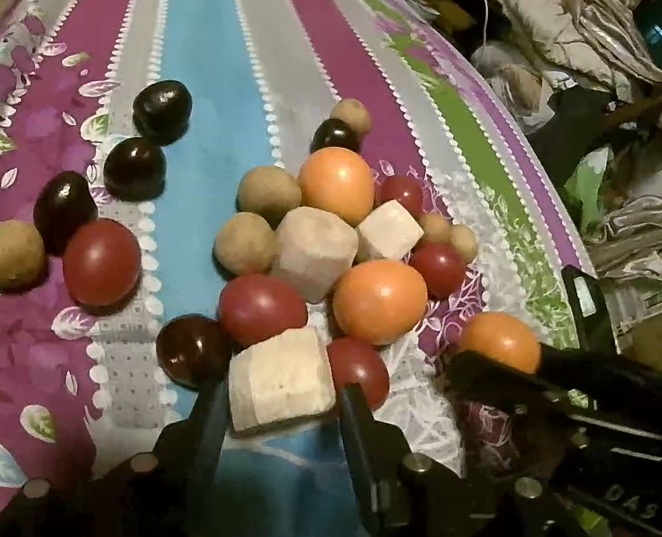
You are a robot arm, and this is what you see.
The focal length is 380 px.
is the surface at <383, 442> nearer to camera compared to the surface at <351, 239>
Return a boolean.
True
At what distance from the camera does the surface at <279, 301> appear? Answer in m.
0.119 m
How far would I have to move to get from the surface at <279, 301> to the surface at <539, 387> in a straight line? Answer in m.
0.101 m
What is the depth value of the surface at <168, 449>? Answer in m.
0.074 m
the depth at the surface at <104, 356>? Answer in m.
0.101 m
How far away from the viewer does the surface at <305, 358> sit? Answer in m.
0.110 m
